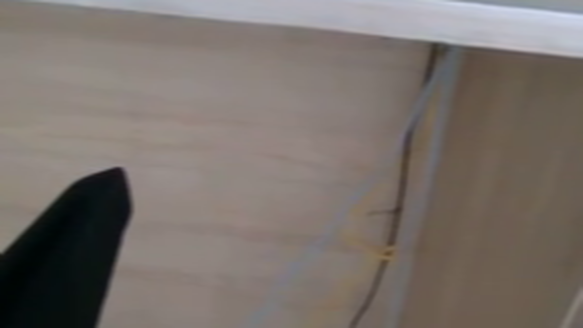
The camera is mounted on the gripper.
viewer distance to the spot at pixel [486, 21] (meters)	0.278
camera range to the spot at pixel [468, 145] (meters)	0.724
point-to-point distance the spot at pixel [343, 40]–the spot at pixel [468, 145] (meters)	0.203
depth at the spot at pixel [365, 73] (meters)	0.848
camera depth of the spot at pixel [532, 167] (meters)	0.517
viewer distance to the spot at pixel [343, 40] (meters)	0.824
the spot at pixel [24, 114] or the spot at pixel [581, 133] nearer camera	spot at pixel [581, 133]
